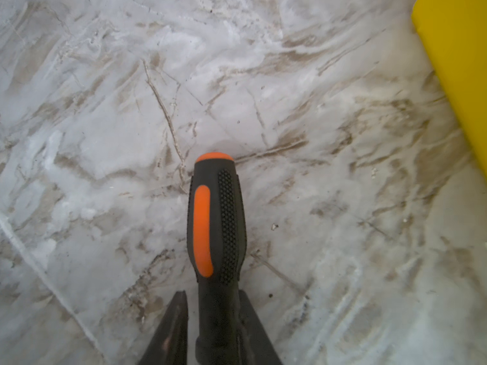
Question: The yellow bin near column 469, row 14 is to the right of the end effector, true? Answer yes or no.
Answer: yes

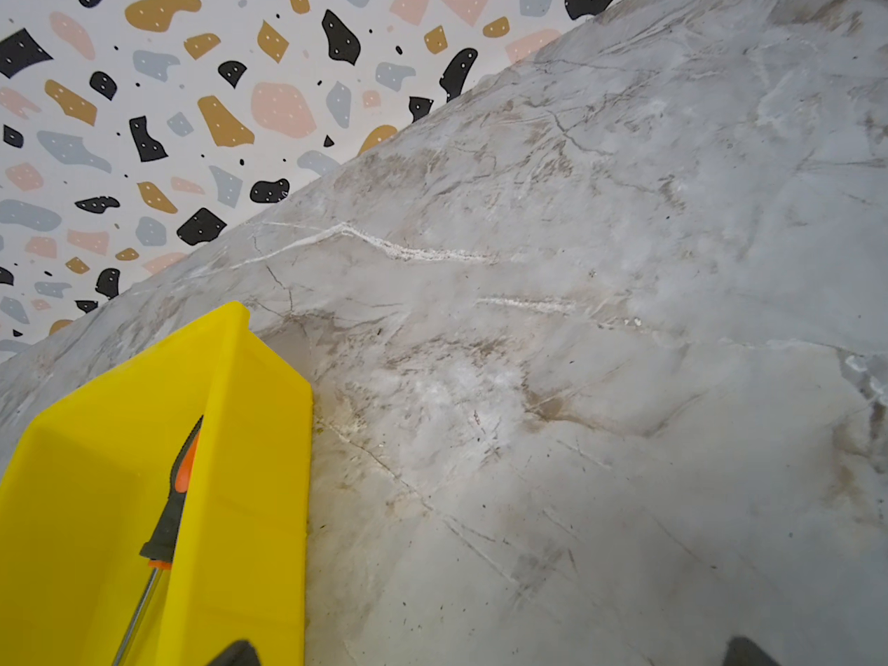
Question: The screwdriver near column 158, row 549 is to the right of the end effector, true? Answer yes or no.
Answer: no

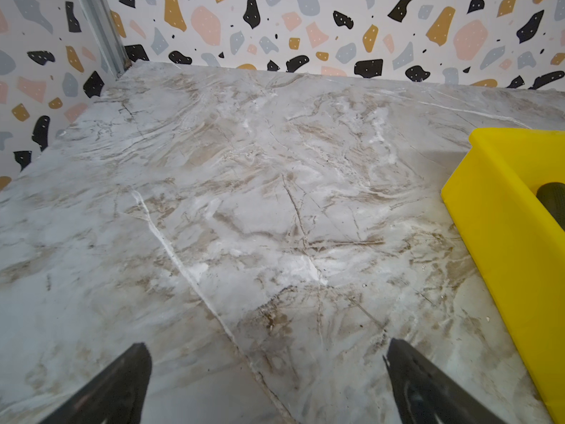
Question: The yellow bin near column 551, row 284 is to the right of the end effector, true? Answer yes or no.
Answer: yes

